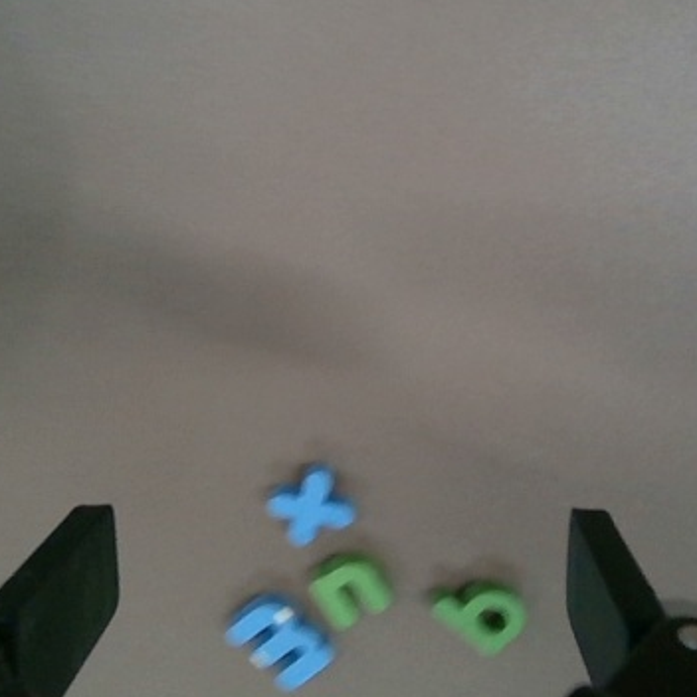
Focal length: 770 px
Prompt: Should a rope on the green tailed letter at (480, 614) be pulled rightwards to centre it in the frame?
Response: No.

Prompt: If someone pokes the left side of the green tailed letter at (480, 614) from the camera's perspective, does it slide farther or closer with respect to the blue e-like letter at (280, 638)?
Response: Farther.

